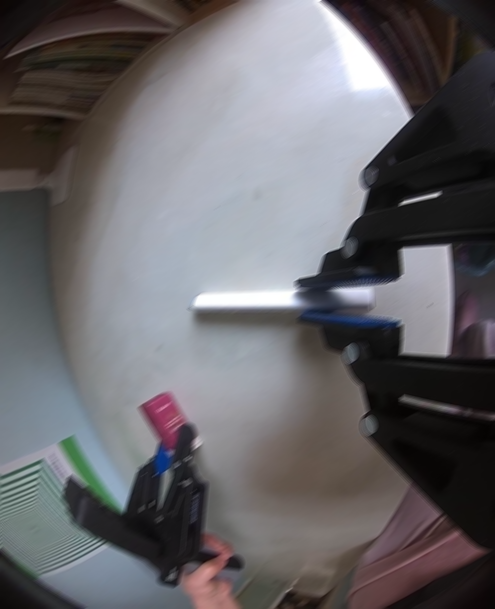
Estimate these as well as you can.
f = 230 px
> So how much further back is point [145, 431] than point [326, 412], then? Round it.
About 14 cm
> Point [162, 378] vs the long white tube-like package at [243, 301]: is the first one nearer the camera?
No
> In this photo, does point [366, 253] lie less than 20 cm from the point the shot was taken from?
Yes
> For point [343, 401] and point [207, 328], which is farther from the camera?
Point [207, 328]
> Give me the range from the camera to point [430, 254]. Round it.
About 9 cm
